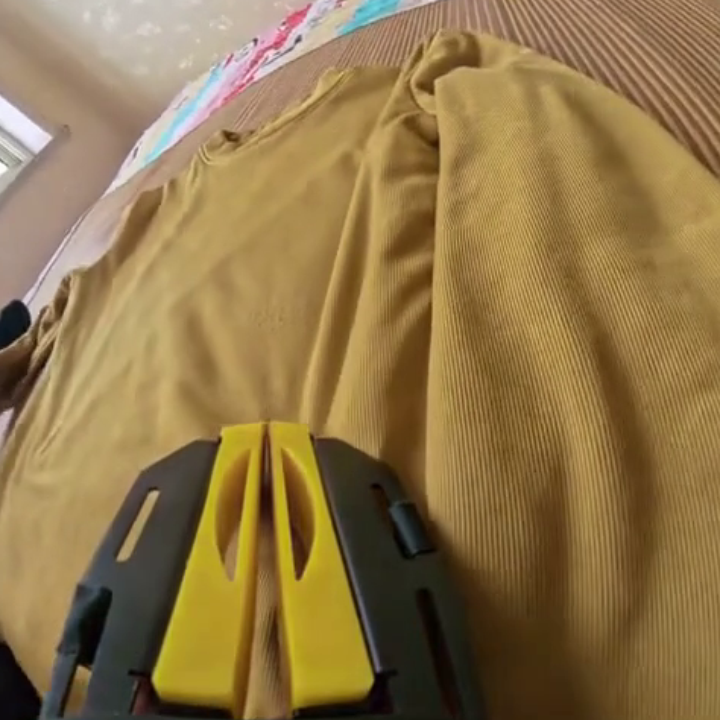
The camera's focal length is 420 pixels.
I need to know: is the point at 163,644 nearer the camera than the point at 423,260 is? Yes
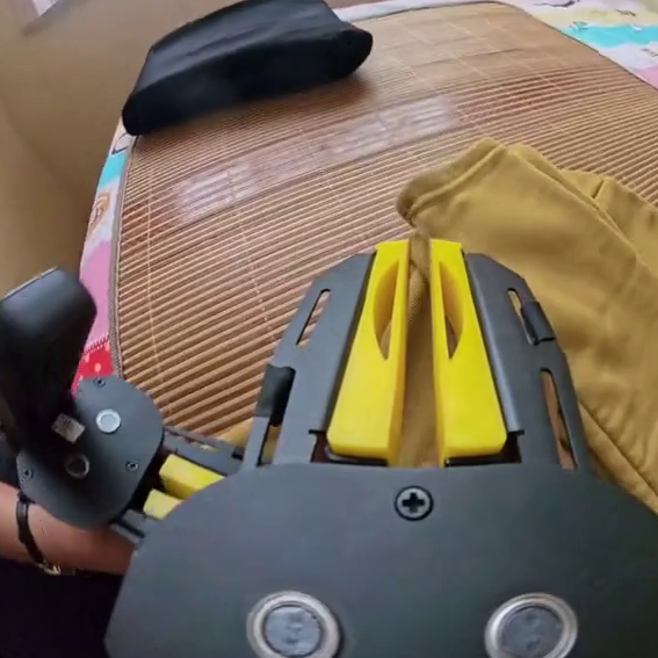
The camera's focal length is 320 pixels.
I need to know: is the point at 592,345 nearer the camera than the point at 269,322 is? Yes
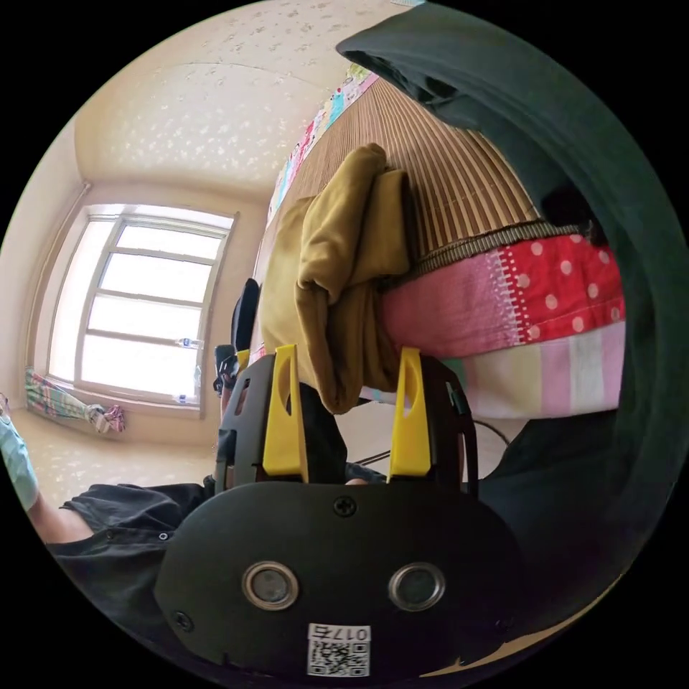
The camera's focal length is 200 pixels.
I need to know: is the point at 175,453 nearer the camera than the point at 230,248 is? Yes
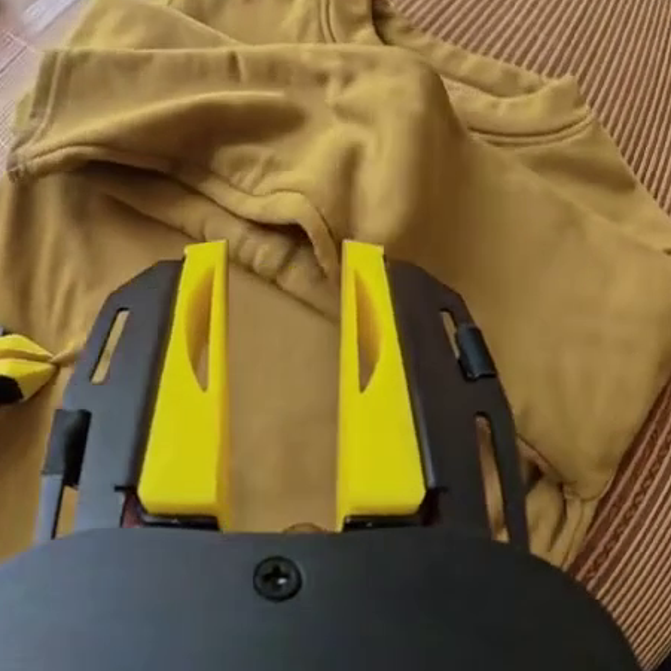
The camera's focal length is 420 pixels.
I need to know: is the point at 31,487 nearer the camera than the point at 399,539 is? No
